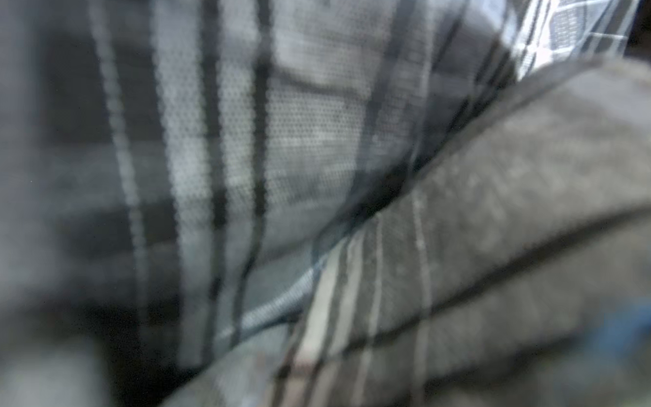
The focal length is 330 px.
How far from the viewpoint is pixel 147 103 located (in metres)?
0.057

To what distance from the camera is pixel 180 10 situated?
5.4cm

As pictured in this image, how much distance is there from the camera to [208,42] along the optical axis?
0.187ft

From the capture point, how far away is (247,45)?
2.34 inches

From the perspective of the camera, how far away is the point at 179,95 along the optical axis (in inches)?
2.27

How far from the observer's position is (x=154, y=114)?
0.058m

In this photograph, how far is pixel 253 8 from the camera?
0.058 metres

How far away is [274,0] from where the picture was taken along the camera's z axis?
0.059 m
